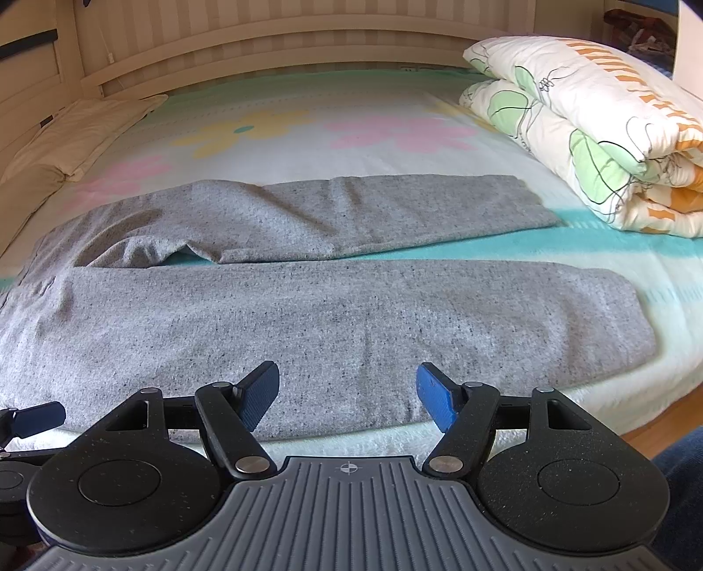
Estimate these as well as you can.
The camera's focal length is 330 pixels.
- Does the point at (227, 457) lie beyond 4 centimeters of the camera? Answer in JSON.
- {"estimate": true}
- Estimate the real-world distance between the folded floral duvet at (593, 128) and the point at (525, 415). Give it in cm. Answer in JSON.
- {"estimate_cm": 44}
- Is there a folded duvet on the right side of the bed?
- Yes, a folded duvet is on the right side of the bed.
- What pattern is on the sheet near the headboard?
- It has large pastel flowers on it.
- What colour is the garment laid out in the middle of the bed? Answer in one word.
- Grey
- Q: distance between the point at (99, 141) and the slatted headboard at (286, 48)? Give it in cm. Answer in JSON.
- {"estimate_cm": 74}
